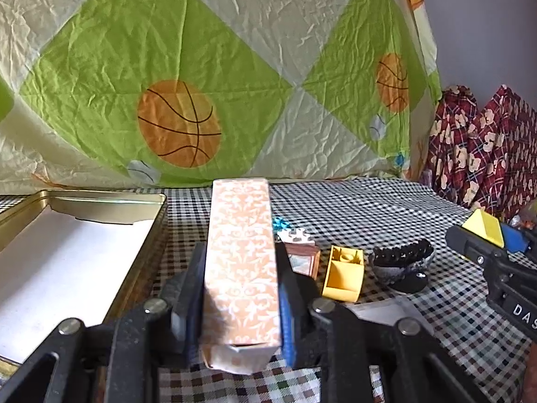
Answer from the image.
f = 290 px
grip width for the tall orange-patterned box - 1 in
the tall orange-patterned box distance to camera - 3 in
